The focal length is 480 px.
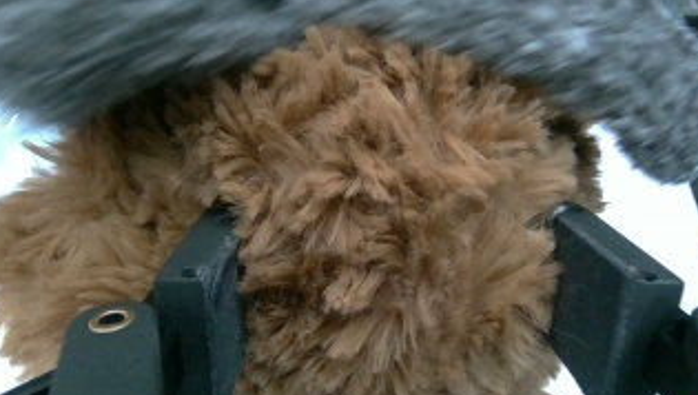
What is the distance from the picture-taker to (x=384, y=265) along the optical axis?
76 millimetres

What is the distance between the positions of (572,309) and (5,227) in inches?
4.16

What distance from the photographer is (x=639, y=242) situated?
0.602 ft

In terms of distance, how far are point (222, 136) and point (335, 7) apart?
0.103 ft

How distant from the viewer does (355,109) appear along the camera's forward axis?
73mm

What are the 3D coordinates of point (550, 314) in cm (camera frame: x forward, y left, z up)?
(8.6, -3.6, -2.1)

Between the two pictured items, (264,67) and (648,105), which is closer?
(264,67)

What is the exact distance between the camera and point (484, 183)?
0.074 metres

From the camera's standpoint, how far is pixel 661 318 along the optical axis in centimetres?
7.0

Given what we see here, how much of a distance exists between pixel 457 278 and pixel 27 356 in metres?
0.079

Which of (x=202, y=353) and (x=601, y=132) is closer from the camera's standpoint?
(x=202, y=353)

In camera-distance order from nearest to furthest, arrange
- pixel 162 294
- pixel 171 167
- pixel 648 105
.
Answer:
1. pixel 162 294
2. pixel 171 167
3. pixel 648 105

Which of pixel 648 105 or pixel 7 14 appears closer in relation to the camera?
pixel 7 14

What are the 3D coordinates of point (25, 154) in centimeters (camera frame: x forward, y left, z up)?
(26.2, 17.7, 2.4)

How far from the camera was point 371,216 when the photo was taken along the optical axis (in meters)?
0.075

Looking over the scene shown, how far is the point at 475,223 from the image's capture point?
78mm

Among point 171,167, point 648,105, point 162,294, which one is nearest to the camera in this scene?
point 162,294

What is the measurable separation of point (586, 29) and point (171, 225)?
0.090m

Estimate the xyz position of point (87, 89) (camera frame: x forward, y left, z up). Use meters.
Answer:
(0.079, 0.043, 0.018)

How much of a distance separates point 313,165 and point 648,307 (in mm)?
53

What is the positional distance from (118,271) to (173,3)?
4.8cm

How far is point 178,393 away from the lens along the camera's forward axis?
7.0cm

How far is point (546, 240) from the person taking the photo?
0.275ft
